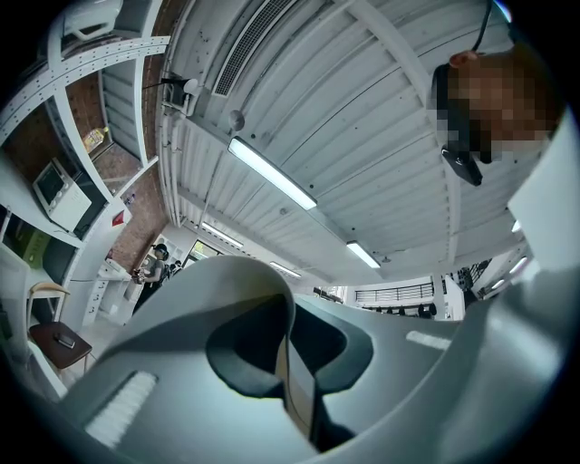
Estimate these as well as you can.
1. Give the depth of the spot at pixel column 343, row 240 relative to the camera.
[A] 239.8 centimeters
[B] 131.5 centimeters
A
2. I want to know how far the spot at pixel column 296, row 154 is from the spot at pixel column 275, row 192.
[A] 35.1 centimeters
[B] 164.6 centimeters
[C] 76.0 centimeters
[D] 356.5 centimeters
C
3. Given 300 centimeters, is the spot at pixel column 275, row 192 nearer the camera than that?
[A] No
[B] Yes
B
